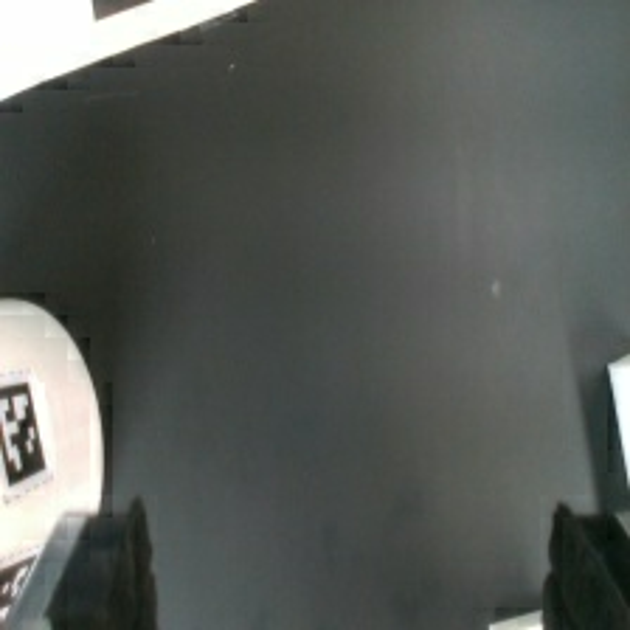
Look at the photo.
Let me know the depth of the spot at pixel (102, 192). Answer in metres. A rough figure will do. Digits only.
0.22

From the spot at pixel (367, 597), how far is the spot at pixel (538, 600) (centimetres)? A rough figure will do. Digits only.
9

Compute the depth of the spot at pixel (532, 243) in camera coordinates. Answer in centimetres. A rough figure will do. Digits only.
24

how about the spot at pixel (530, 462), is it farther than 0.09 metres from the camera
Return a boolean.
True

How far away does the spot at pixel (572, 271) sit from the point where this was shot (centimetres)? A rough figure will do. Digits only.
24

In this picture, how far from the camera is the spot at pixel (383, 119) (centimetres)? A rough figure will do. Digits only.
23

